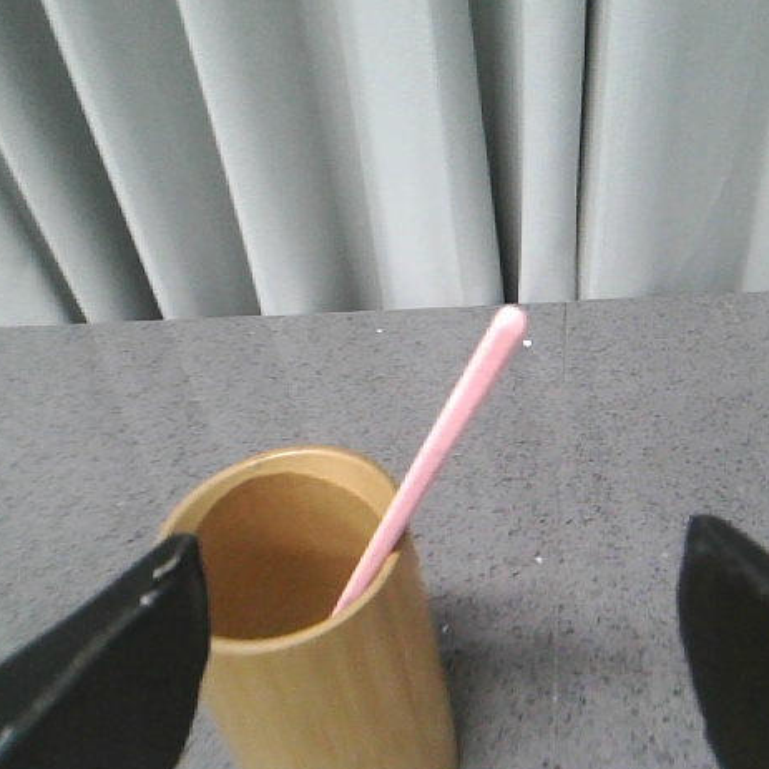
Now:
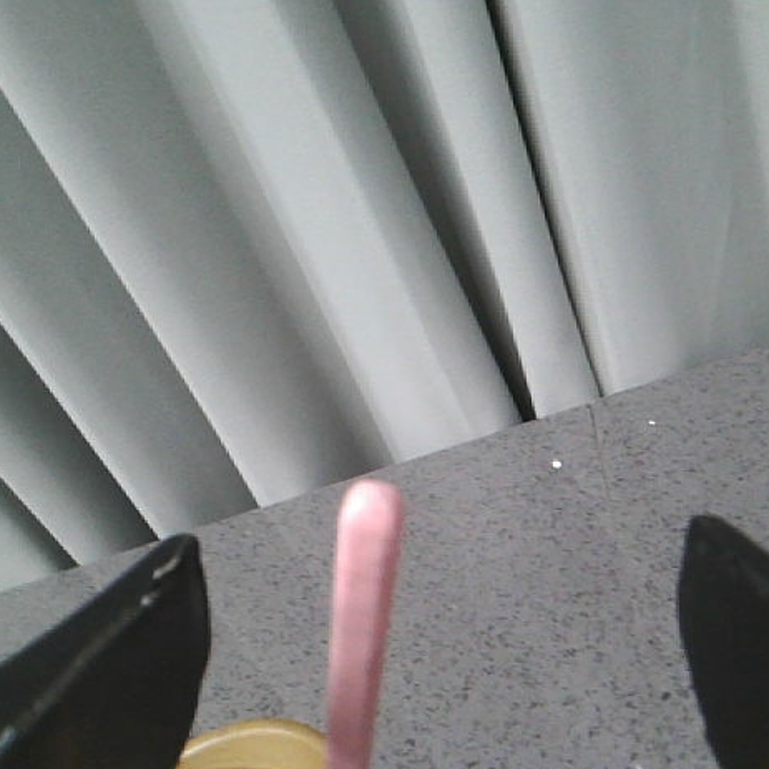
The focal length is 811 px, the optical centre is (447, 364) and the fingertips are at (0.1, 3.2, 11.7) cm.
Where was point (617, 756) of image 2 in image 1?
[525, 551]
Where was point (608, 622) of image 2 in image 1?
[541, 465]
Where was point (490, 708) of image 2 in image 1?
[438, 503]
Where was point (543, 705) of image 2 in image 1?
[479, 509]
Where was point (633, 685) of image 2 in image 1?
[548, 509]
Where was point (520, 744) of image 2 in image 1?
[456, 530]
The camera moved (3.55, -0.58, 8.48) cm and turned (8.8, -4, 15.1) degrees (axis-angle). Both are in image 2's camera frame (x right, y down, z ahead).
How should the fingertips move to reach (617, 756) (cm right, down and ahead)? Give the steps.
In image 1: (525, 551)
Lens distortion: small
Corrected for the turn = (525, 551) rotated by (-8.8, 4, -15.1) degrees = (653, 653)
Parallax in y = 653 − 756 = -103 px
Pixels from centre = 653 − 364 = 289 px
Depth = (focal length × move down − pixels from centre × move ahead) / parallax = (811 × (-0.58) − 289 × 8.48) / (-103) = (-470.38 − 2450.72) / (-103) = -2921.1 / (-103) = 28.4 cm
Right of the camera ≈ 5.9 cm
Down from the camera ≈ 13.5 cm
Offset = (right, down, depth) − fingertips = (5.9, 13.5, 28.4) − (0.1, 3.2, 11.7) = (5.8, 10.3, 16.7) cm
Between the fingers? no
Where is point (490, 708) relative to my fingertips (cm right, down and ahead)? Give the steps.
In image 1: (438, 503)
Lens distortion: small
Corrected for the turn = (438, 503) rotated by (-8.8, 4, -15.1) degrees = (550, 625)
Parallax in y = 625 − 708 = -83 px
Pixels from centre = 625 − 364 = 261 px
Depth = (focal length × move down − pixels from centre × move ahead) / parallax = (811 × (-0.58) − 261 × 8.48) / (-83) = (-470.38 − 2213.28) / (-83) = -2683.66 / (-83) = 32.3 cm
Right of the camera = (x − centre x) × depth / focal length = (490 − 447) × 32.3 / 811 = 1.7 cm
Down from the camera = (y − centre y) × depth / focal length = (708 − 364) × 32.3 / 811 = 13.7 cm
Offset = (right, down, depth) − fingertips = (1.7, 13.7, 32.3) − (0.1, 3.2, 11.7) = (1.6, 10.5, 20.6) cm
Between the fingers? no
